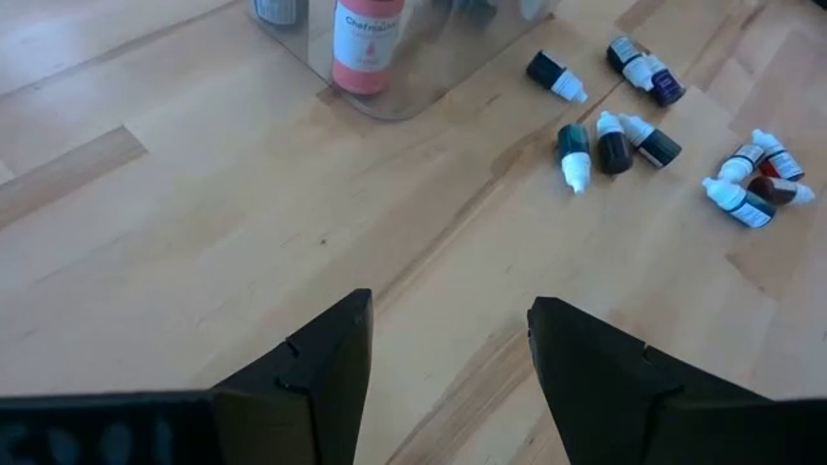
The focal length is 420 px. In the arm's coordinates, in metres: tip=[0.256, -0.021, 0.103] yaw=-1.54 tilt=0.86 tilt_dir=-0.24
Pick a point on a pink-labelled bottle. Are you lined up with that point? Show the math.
Pink-labelled bottle: pixel (366, 47)
Going straight down, the gripper lands at: (373, 372)
Offset right in the picture ≈ -0.022 m
Offset up in the picture ≈ 0.164 m
Picture right, in the arm's axes = (cos(yaw), sin(yaw)) = (cos(-1.54), sin(-1.54)) = (0.031, -1.000)
Picture up, in the arm's axes = (-sin(yaw), cos(yaw)) = (1.000, 0.031)
Move = offset right × picture right + offset up × picture up = -0.022 × (0.031, -1.000) + 0.164 × (1.000, 0.031) = (0.163, 0.027) m
Goal = tip + move = (0.256, -0.021) + (0.163, 0.027) = (0.419, 0.006) m
Distance to move = √(0.163² + 0.027²) = 0.165 m
Lined up (within 0.02 m)? 0.165 ≥ 0.02, so no
